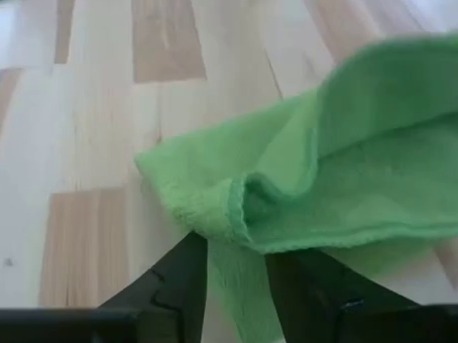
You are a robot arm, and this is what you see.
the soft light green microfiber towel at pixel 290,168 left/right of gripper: Right.
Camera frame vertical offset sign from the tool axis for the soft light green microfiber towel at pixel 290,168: Up.
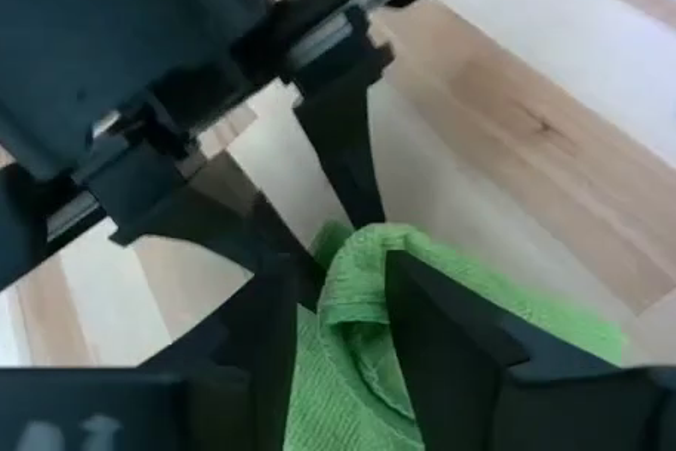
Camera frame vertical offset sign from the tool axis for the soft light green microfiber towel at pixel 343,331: Down.
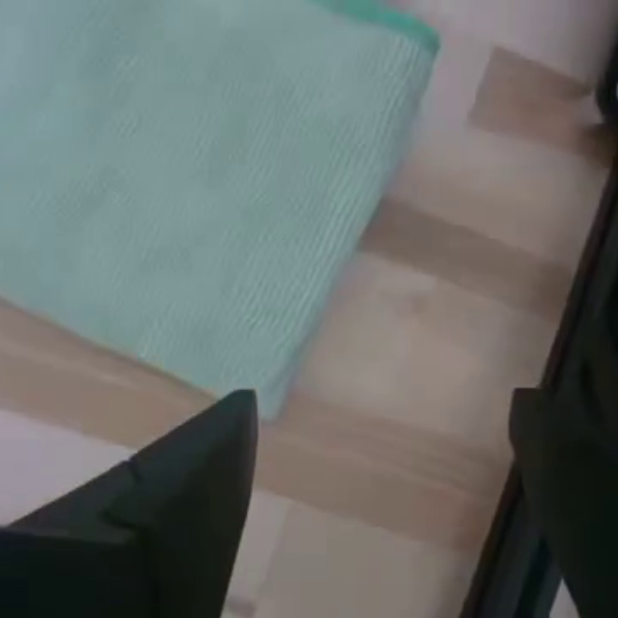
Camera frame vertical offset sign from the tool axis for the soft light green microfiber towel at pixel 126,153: Up.
